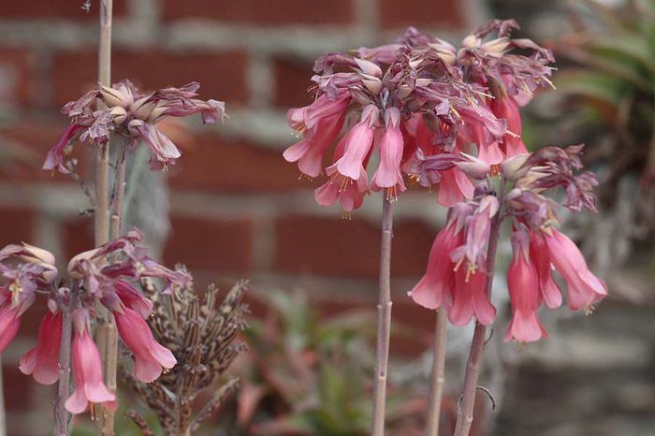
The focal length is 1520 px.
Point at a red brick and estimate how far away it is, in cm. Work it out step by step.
Location: (153, 73)
Edges: (52, 71), (243, 73)
Apparent size = √((243 - 52)² + (73 - 71)²) = 191 px
Actual size ≈ 20.0 cm
Distance = focal length × actual size / apparent size = 1520 × 20.0 / 191 = 159.2 cm
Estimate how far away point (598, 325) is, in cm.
182.9
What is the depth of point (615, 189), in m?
1.371
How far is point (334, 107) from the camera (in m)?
0.788
